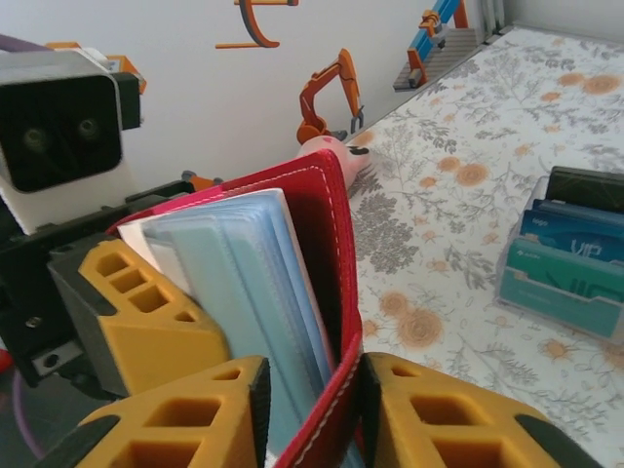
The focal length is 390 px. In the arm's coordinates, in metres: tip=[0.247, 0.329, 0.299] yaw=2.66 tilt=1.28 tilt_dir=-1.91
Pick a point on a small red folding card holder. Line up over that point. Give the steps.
Small red folding card holder: at (310, 180)
Spot straight below the gripper: below the image
Offset right in the image: about 0.011 m
Offset up in the image: about 0.039 m
Image right, in the arm's axes = (cos(yaw), sin(yaw)) = (cos(2.66), sin(2.66)) = (-0.886, 0.463)
Image up, in the arm's axes = (-sin(yaw), cos(yaw)) = (-0.463, -0.886)
Move = offset right * image right + offset up * image up = 0.011 * (-0.886, 0.463) + 0.039 * (-0.463, -0.886) = (-0.028, -0.029) m
Target = tip + move = (0.247, 0.329) + (-0.028, -0.029) = (0.219, 0.300) m
Distance to move = sqrt((-0.028)^2 + (-0.029)^2) = 0.040 m
Lined up before the move (within 0.02 m)? 0.040 >= 0.02, so no
